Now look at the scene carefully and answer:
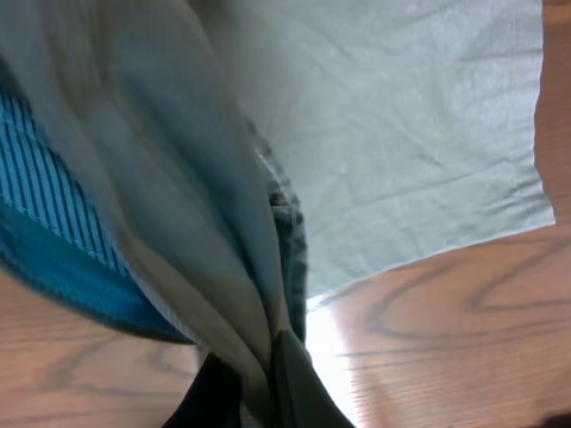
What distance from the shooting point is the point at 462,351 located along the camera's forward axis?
1.265 feet

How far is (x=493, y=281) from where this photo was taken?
1.221ft

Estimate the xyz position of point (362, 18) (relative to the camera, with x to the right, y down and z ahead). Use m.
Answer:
(0.059, -0.154, 0.307)

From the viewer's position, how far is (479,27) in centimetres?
31.9

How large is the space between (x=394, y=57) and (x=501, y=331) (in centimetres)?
27.6

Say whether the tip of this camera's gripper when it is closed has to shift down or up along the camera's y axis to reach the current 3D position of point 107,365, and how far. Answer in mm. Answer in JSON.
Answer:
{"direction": "down", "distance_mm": 108}

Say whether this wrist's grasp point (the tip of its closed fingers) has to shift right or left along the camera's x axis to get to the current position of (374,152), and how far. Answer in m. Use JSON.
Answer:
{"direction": "right", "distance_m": 0.082}

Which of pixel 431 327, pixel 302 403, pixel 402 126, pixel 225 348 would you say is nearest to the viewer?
pixel 302 403

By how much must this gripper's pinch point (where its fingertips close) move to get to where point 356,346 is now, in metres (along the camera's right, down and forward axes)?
(0.074, 0.092, 0.277)

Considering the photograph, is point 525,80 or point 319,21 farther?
point 525,80

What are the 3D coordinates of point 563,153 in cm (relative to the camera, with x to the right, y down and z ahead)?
(24.1, -5.2, 35.1)

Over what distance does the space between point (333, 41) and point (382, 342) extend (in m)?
0.273

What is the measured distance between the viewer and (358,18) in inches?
12.07

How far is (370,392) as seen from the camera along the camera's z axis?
0.385m

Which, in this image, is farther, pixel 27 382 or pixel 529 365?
pixel 529 365

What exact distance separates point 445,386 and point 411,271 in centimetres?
13.1

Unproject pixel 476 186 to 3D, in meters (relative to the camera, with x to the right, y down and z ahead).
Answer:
(0.166, -0.024, 0.349)

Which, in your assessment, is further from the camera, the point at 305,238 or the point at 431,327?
the point at 431,327

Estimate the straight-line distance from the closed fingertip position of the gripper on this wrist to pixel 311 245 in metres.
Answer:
0.251

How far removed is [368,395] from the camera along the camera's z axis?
38.5 centimetres

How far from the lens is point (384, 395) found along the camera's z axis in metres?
0.387

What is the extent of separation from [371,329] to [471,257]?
0.370ft

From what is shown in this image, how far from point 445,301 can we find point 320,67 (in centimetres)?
24.1

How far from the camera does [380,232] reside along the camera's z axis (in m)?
0.349

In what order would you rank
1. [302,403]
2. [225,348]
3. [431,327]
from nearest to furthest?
1. [302,403]
2. [225,348]
3. [431,327]

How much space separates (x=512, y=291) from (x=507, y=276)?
1.7 cm

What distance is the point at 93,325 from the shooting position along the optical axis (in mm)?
338
